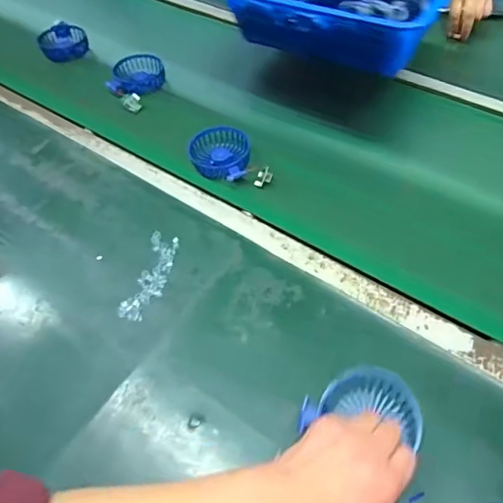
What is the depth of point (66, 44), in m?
0.868
